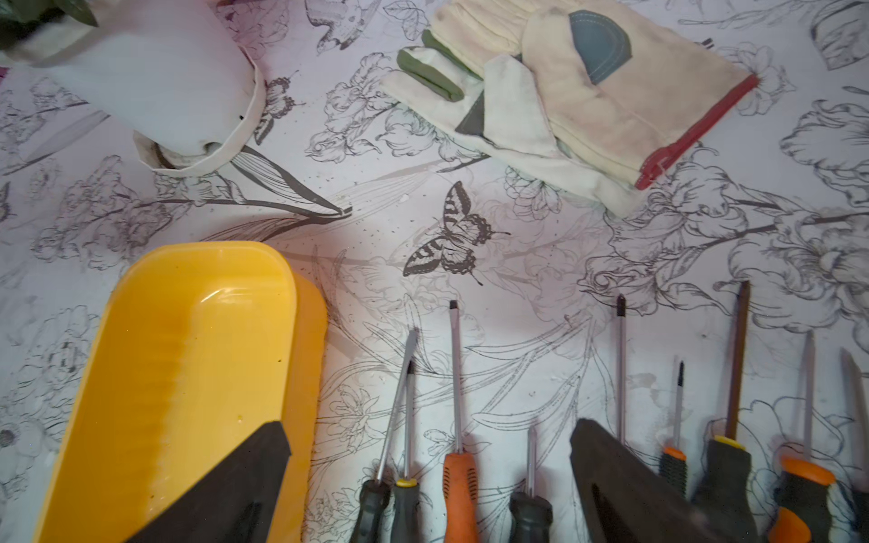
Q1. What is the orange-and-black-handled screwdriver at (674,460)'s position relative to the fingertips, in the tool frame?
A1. That's 14.7 cm right, 9.0 cm down and 5.3 cm forward.

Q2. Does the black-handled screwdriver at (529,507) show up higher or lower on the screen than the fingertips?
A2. The black-handled screwdriver at (529,507) is lower in the photo.

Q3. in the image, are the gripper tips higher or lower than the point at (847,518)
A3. In the image, the gripper tips appear higher than the point at (847,518).

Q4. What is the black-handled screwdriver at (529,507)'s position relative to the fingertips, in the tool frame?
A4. That's 6.0 cm right, 11.2 cm down and 4.0 cm forward.

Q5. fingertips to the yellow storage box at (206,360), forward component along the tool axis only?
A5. 14.6 cm along the approach axis.

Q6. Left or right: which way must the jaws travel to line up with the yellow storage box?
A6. Going by the photo, left.

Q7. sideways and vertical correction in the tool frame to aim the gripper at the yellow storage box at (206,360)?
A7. The alignment correction needed for the yellow storage box at (206,360) in the gripper frame is 20.0 cm left and 10.6 cm down.

